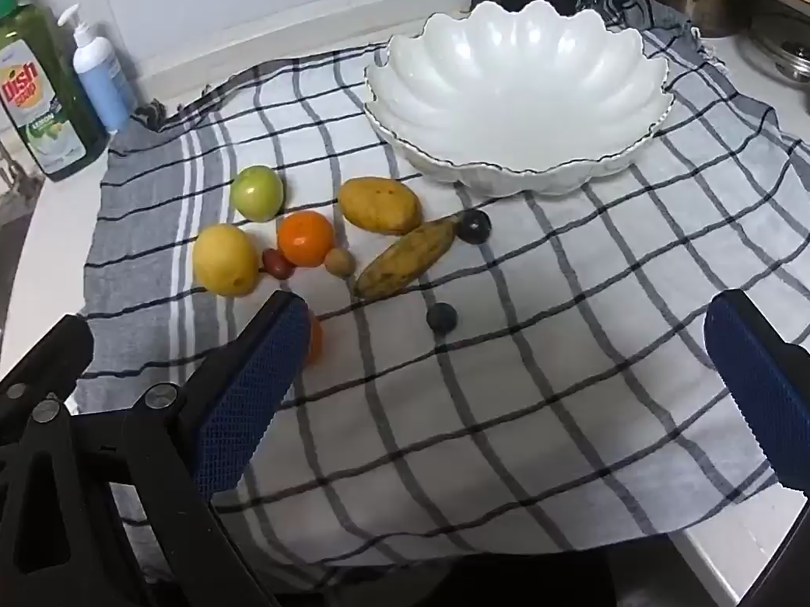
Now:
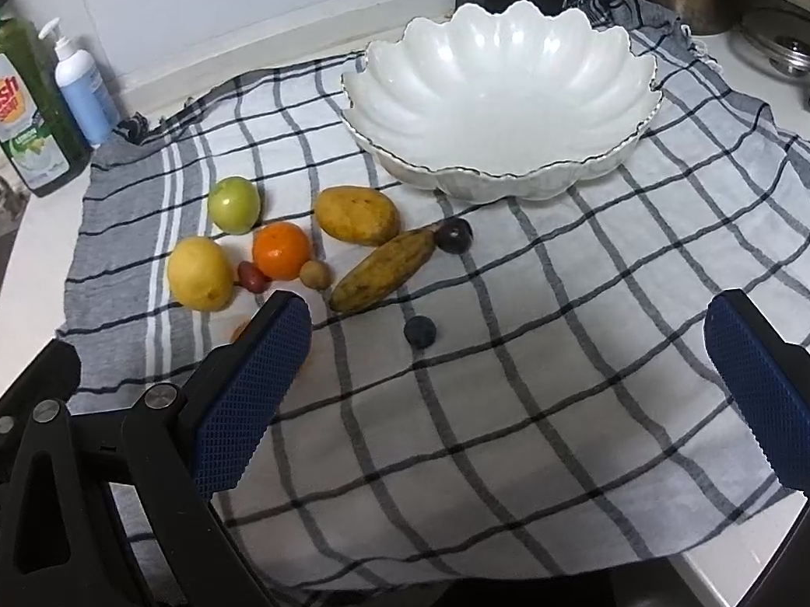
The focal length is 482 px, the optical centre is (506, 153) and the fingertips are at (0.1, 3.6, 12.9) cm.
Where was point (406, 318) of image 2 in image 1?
[428, 305]
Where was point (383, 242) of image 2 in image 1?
[406, 231]
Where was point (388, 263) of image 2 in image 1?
[412, 252]
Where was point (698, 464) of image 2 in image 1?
[700, 446]
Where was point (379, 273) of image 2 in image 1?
[403, 262]
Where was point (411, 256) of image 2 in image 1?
[433, 246]
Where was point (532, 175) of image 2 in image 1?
[551, 171]
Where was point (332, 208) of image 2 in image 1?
[356, 198]
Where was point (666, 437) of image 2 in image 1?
[671, 420]
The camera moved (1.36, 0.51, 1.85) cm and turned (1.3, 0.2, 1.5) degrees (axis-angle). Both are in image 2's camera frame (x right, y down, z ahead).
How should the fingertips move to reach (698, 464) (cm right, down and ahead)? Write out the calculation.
Same point in image 1: (700, 446)
Lens distortion: too large to triangulate
Depth ≈ 22.1 cm
Right of the camera ≈ 11.2 cm
Down from the camera ≈ 18.1 cm
From the fingertips = (right, down, depth) − fingertips = (11.2, 18.1, 22.1) − (0.1, 3.6, 12.9) = (11.1, 14.5, 9.2) cm
Would closing now pinch that exact spot? no
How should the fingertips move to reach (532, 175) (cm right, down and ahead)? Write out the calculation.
Same point in image 1: (551, 171)
Lens distortion: small
With the camera's turn undone = (551, 171) rotated by (-1.3, -0.2, -1.5) degrees = (550, 181)
Disparity in x = 550 − 532 = 18 px
Pixels from centre = 550 − 506 = 44 px
Depth = (focal length × move right − pixels from centre × move ahead) ÷ disparity = (482 × 1.36 − 44 × 1.85) ÷ 18 = (655.52 − 81.4) ÷ 18 = 574.12 ÷ 18 = 31.9 cm
Right of the camera = (x − centre x) × depth ÷ focal length = (532 − 506) × 31.9 ÷ 482 = 1.7 cm
Down from the camera = (y − centre y) × depth ÷ focal length = (175 − 153) × 31.9 ÷ 482 = 1.5 cm
From the fingertips = (right, down, depth) − fingertips = (1.7, 1.5, 31.9) − (0.1, 3.6, 12.9) = (1.6, -2.1, 19.0) cm
Would closing now pinch that exact spot? no
